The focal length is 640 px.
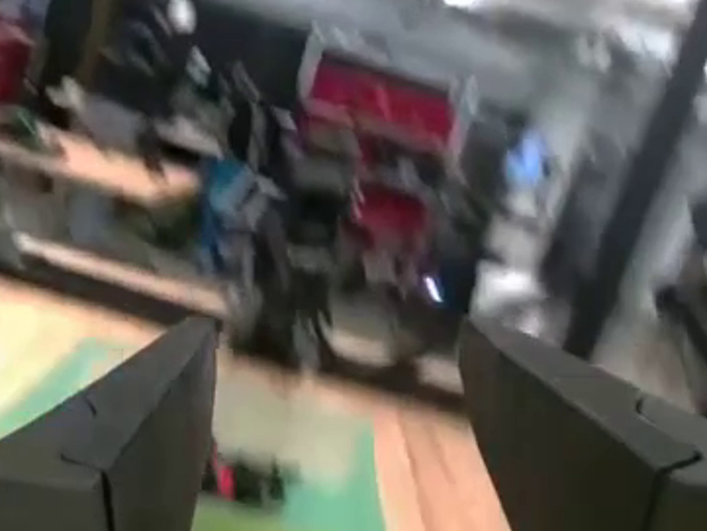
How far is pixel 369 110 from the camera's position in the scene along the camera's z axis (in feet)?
14.441

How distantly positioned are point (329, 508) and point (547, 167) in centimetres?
399.8

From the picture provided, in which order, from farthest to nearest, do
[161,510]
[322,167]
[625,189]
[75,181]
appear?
1. [75,181]
2. [625,189]
3. [322,167]
4. [161,510]

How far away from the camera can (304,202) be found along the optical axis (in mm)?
609

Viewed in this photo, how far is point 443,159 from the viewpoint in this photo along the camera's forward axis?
4.445 metres

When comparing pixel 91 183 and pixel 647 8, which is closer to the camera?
pixel 91 183

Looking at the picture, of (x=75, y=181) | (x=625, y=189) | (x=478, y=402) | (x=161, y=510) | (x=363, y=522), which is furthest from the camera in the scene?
(x=75, y=181)

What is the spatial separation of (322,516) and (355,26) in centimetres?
422.4

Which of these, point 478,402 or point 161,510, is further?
point 478,402

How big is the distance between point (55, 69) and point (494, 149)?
3.131 m

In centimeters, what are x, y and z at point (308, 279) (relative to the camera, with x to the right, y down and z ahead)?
(-4.5, 1.3, 61.1)

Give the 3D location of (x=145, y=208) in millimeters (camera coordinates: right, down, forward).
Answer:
(-724, -198, 2137)

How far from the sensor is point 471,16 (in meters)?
4.311

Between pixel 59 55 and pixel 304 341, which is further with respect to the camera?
pixel 59 55

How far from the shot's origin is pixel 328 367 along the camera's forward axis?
79.8cm

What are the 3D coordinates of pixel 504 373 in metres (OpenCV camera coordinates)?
(0.021, 0.015, 0.093)

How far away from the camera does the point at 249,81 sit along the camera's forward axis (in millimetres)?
4352

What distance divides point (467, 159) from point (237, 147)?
5.165 ft

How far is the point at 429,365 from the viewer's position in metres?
0.877

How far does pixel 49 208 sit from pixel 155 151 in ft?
1.722

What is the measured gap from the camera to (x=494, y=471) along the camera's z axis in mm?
98

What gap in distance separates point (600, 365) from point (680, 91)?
0.333m

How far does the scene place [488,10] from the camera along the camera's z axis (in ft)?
14.098
